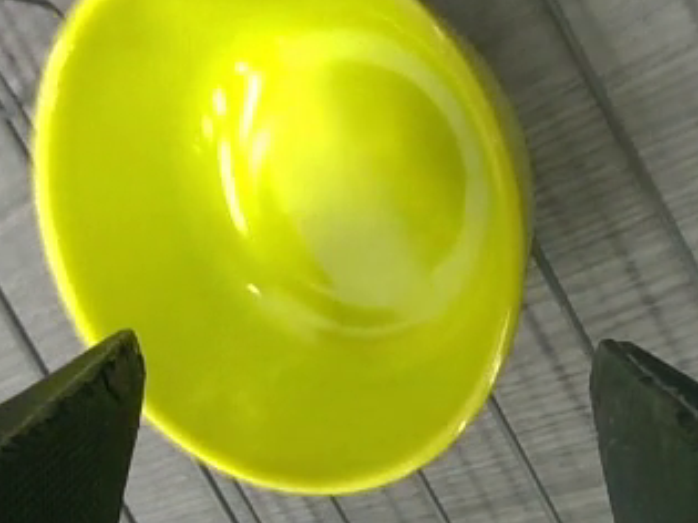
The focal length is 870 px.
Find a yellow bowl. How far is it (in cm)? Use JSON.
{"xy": [284, 187], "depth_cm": 22.0}
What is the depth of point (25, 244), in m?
0.305
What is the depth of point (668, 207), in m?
0.206
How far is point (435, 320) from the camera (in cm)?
20.7
